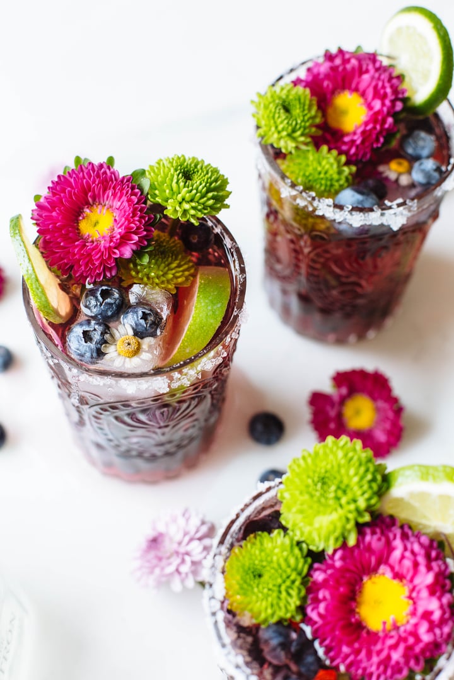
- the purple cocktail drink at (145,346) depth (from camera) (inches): 18.2
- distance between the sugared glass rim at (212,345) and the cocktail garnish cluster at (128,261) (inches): 1.7
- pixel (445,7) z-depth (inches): 26.5
